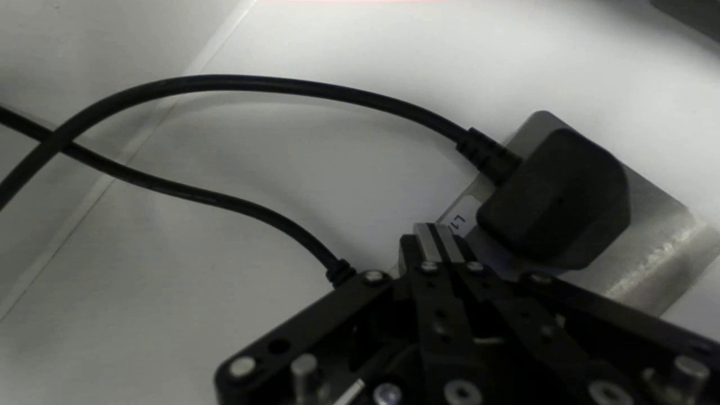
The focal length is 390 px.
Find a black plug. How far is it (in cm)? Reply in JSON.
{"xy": [553, 203], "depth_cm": 13.9}
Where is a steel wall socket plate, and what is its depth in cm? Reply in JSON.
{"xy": [647, 224], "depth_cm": 15.0}
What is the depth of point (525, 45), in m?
0.17
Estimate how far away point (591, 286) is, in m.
0.15
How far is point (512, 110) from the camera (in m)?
0.17
